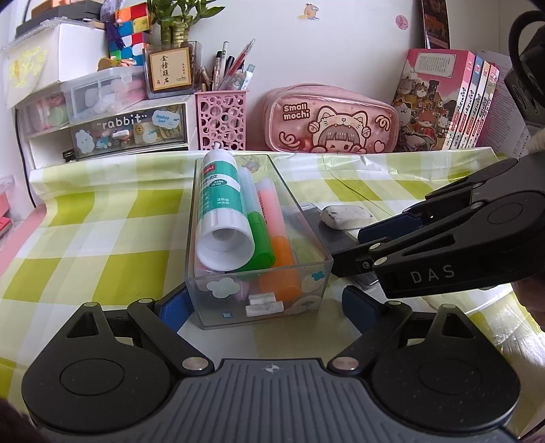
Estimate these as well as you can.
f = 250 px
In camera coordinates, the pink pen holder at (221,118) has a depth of 336 mm.
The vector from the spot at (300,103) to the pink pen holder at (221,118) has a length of 114 mm.
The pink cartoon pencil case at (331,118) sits 337 mm from the camera.
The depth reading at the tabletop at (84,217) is 225 mm.
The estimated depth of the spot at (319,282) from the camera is 133 mm.
